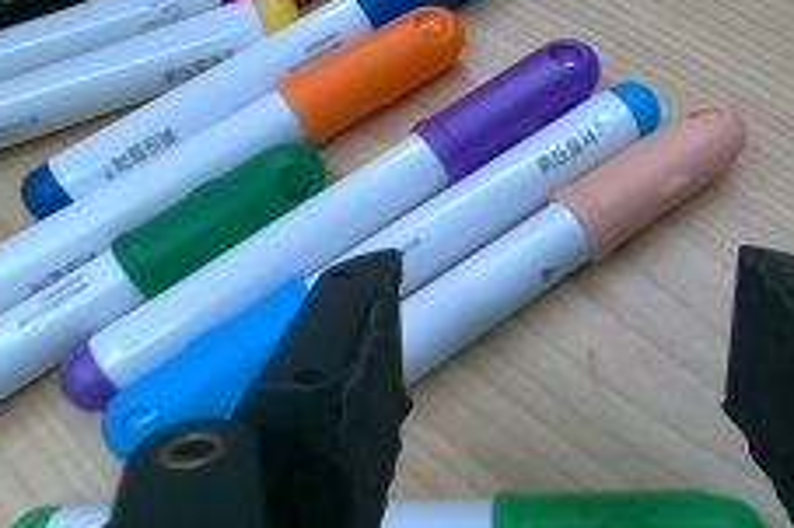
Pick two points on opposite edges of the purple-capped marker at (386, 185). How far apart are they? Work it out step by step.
True size: about 13.3 cm
Opposite edges: (64, 391), (592, 54)
Size in pixels = sqrt((592 - 64)^2 + (391 - 54)^2) = 626 px
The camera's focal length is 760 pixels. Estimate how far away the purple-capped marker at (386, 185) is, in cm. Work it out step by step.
Depth = focal length * true size / size in pixels = 760 * 13.3 / 626 = 16.1 cm
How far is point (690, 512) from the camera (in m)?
0.130
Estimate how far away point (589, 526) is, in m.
0.129
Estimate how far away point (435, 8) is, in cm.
18.6
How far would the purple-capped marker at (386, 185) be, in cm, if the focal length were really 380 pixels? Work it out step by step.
Depth = focal length * true size / size in pixels = 380 * 13.3 / 626 = 8.1 cm
